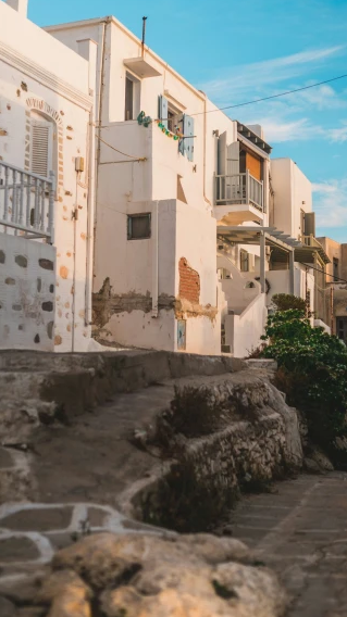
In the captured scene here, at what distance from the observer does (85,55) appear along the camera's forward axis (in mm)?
15198

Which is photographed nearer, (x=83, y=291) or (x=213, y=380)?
(x=213, y=380)

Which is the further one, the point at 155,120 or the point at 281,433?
the point at 155,120

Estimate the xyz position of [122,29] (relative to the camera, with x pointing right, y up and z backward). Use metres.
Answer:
(-1.29, 7.03, -18.81)

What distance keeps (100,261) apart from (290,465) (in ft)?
33.5

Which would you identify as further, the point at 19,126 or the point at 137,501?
the point at 19,126

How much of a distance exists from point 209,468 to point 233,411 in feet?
6.14

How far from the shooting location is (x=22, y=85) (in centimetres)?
1290

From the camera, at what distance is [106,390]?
6.93 meters

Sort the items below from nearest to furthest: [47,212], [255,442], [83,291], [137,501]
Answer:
[137,501], [255,442], [47,212], [83,291]

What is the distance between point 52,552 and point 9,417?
1866 millimetres

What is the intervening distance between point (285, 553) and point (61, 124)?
1061cm

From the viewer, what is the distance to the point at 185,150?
21.7 metres

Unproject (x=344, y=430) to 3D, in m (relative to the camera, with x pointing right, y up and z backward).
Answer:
(2.56, -1.82, -11.54)

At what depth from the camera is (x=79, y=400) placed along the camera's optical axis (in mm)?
6186

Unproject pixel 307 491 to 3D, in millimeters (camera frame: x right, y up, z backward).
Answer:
(1366, -1865, -7912)

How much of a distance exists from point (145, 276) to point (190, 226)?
5.69 ft

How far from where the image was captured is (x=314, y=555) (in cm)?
488

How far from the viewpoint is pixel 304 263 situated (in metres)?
30.0

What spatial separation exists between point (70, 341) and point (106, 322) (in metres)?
4.17

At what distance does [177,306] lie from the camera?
1728 cm

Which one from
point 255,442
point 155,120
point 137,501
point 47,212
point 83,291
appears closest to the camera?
point 137,501

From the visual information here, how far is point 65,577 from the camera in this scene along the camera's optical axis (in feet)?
10.4
